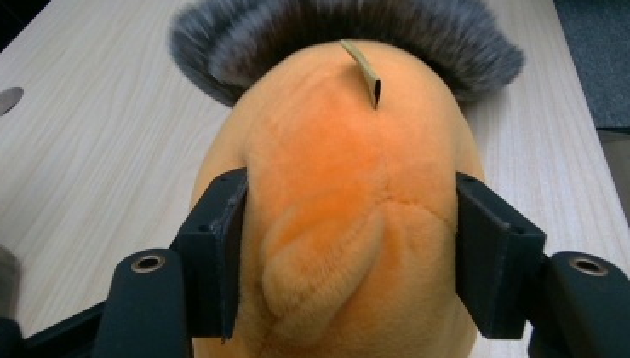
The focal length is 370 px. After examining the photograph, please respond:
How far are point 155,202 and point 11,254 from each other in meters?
0.102

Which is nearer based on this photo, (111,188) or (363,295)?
(363,295)

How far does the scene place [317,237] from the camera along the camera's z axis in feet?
0.251

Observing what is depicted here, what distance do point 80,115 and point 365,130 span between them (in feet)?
1.113

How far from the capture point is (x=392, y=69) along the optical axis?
91mm

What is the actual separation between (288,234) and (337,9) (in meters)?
0.074

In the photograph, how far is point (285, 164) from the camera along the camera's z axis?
0.273 feet

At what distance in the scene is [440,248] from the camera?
0.081 metres

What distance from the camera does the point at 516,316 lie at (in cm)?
7.2

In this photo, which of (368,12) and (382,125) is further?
(368,12)

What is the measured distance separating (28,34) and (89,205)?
35.2 centimetres

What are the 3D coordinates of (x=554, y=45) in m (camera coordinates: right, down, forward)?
(0.161, -0.090, 0.247)

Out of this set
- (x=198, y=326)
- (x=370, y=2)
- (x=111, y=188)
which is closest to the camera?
(x=198, y=326)

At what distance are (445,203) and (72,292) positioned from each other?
239 mm

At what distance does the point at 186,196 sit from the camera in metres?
0.247

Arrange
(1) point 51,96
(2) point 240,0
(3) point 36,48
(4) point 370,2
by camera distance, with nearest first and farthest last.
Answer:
(4) point 370,2
(2) point 240,0
(1) point 51,96
(3) point 36,48

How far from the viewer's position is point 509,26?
0.873 ft

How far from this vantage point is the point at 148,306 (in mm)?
55

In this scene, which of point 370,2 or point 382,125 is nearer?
point 382,125

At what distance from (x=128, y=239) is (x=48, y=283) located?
57mm

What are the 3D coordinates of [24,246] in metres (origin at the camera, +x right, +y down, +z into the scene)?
(-0.205, 0.048, 0.258)

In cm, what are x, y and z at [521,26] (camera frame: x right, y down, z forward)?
(14.9, -11.0, 26.3)

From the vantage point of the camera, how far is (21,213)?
0.277 meters
